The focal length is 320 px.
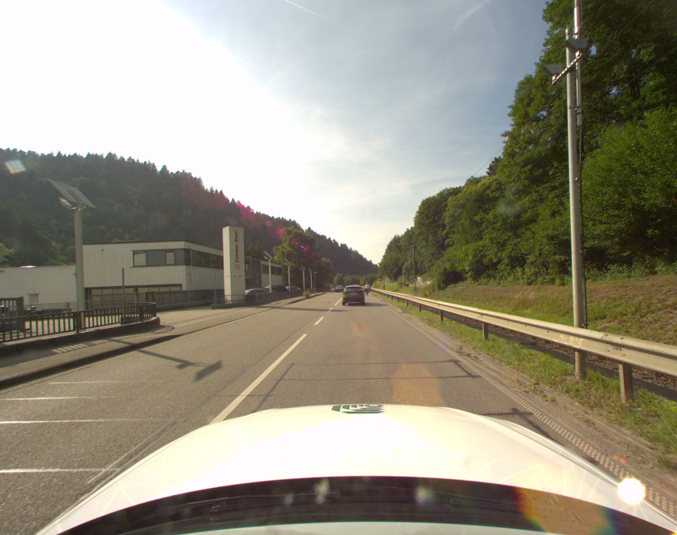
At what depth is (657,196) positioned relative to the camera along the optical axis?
12939 mm

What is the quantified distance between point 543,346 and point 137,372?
804 centimetres

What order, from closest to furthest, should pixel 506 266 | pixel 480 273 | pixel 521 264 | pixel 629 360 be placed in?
pixel 629 360 < pixel 521 264 < pixel 506 266 < pixel 480 273

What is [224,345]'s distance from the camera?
830cm

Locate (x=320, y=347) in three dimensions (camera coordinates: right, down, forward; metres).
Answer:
(-0.43, 1.95, 7.70)

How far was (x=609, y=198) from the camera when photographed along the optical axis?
14.6m

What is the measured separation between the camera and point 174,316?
738 inches

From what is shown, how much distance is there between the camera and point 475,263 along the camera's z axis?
32237 millimetres

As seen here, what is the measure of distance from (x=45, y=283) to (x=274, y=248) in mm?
49591

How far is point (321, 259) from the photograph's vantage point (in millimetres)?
80318

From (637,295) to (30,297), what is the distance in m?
46.1

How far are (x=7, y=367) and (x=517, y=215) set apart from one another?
40530 mm

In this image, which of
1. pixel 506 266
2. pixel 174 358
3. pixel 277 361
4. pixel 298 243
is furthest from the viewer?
pixel 298 243

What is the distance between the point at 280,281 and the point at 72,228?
58075 mm

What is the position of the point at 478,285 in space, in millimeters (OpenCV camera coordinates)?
(15273, 1952, 33619)

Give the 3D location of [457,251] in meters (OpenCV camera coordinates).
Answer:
(15.11, -1.97, 39.71)

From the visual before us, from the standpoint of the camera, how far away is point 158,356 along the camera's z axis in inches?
282

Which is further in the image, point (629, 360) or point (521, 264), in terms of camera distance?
point (521, 264)

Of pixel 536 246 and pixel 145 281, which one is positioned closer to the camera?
pixel 536 246

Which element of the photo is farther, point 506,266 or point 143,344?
point 506,266

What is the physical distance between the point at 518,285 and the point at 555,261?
620 centimetres

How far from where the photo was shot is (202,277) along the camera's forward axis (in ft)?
111

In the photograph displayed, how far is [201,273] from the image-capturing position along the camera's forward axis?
1335 inches
